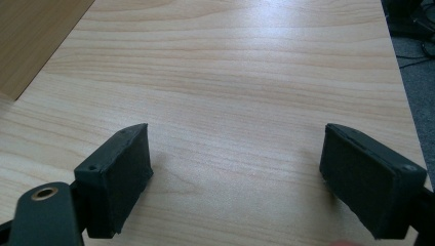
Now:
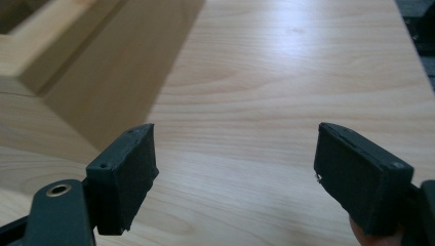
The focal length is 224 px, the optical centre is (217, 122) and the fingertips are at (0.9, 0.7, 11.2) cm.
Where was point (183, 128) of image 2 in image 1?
[104, 57]
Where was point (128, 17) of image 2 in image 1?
out of view
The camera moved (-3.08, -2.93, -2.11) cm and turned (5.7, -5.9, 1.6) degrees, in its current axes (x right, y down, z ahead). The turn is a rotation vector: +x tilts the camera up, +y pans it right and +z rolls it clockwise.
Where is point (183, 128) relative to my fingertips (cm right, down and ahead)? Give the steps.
Same point in image 1: (104, 57)
Lens distortion: small
Corrected for the turn = (104, 57) rotated by (-5.7, 5.9, -1.6) degrees = (132, 86)
Disparity in x = 132 - 183 = -51 px
Pixels from centre = 132 - 217 = -85 px
Depth = (focal length × move right - pixels from centre × move ahead) / disparity = (224 × (-3.08) - (-85) × (-2.11)) / (-51) = (-689.92 - 179.35) / (-51) = -869.27 / (-51) = 17.0 cm
Right of the camera = (x - centre x) × depth / focal length = (183 - 217) × 17.0 / 224 = -2.6 cm
Down from the camera = (y - centre y) × depth / focal length = (128 - 122) × 17.0 / 224 = 0.5 cm
Offset = (right, down, depth) - fingertips = (-2.6, 0.5, 17.0) - (0.9, 0.7, 11.2) = (-3.5, -0.2, 5.8) cm
Is that point where the fingertips would close? no
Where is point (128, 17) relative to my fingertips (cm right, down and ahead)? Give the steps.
Same point in image 1: out of view, so can't triangulate
Estimated depth ≈ 13.9 cm
Right of the camera = (x - centre x) × depth / focal length = (128 - 217) × 13.9 / 224 = -5.5 cm
Down from the camera = (y - centre y) × depth / focal length = (17 - 122) × 13.9 / 224 = -6.5 cm
Offset = (right, down, depth) - fingertips = (-5.5, -6.5, 13.9) - (0.9, 0.7, 11.2) = (-6.4, -7.2, 2.7) cm
Is that point where the fingertips would close? no
